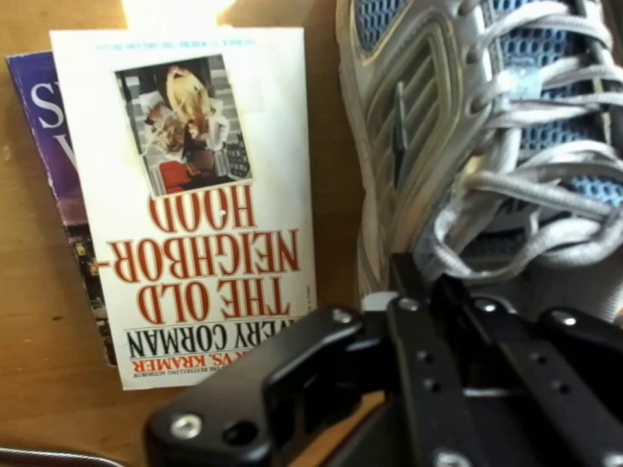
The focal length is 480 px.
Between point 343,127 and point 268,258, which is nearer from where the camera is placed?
point 268,258

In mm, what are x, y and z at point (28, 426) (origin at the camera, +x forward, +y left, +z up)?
(317, 184, -126)

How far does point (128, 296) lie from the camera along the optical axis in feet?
0.79

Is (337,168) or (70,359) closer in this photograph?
(337,168)

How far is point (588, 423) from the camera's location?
7.5 cm

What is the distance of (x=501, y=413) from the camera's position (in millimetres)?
89

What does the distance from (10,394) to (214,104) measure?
9.32 inches

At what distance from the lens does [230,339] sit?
25.4cm

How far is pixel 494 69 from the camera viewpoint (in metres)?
0.14

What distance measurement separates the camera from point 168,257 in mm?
236

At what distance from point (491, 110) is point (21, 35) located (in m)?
0.24

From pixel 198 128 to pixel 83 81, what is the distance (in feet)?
0.17

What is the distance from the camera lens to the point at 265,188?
22.8 cm

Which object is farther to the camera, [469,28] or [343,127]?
[343,127]

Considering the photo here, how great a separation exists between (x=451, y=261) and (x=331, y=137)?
145mm

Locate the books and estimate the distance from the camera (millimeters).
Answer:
(197, 215), 230 millimeters

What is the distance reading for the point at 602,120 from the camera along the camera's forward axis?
0.446 feet

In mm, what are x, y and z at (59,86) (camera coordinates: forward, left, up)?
(225, 116, 68)
